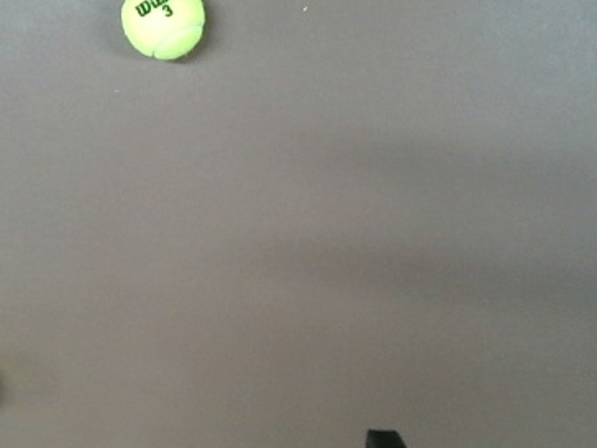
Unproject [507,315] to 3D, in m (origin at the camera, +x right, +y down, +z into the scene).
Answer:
(0.205, 0.091, 0.661)

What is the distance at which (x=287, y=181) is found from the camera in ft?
1.981

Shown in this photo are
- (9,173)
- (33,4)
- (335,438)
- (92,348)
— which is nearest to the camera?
(33,4)

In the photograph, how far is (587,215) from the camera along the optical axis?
2.104 ft

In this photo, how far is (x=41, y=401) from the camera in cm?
63.9

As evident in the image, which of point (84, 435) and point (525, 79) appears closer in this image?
point (525, 79)

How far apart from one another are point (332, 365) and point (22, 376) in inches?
12.65

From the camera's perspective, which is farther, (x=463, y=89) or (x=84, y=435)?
(x=84, y=435)

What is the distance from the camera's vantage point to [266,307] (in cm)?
63.5

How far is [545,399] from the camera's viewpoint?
690mm

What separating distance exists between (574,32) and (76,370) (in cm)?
57.2

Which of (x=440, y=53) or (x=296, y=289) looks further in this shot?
(x=296, y=289)

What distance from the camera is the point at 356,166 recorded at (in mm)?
607

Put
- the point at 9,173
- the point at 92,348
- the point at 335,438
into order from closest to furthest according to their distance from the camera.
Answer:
the point at 9,173 < the point at 92,348 < the point at 335,438

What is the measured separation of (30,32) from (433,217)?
412mm

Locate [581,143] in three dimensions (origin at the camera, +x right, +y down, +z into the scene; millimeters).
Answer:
(259, -74, 622)

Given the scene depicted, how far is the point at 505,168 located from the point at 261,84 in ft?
0.793

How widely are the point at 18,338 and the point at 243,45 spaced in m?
0.368

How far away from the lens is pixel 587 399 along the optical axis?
69.5 cm

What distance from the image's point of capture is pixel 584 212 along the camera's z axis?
25.21 inches

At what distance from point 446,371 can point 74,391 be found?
1.263ft

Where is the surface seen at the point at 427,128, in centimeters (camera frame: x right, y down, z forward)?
(11.6, -8.8, 60.4)

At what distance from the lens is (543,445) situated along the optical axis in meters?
0.705
